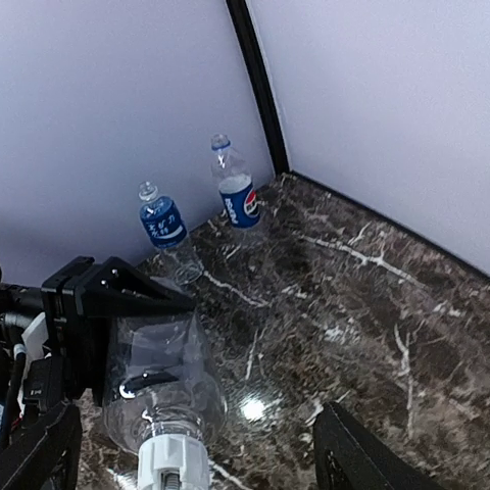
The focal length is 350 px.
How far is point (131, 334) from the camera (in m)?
0.213
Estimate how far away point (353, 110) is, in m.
0.554
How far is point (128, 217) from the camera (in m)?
0.742
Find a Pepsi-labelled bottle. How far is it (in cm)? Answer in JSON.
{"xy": [231, 173], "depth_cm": 55.6}
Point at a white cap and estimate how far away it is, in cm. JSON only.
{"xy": [169, 453], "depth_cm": 13.1}
